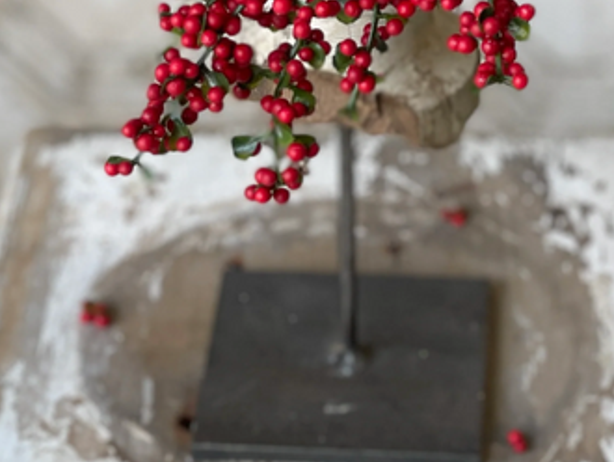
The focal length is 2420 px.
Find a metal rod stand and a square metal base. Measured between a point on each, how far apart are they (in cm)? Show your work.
Metal rod stand: pixel (347, 259), depth ≈ 77.1 cm
Square metal base: pixel (337, 407), depth ≈ 76.8 cm
Offset in the image plane ≈ 4.6 cm
Depth offset = 77.1 - 76.8 = 0.3 cm
Total distance = √(offset in the image plane² + depth offset²) = √(4.6² + 0.3²) = 4.6 cm
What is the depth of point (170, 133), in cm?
62.4
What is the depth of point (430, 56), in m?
0.754
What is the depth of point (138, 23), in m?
1.118
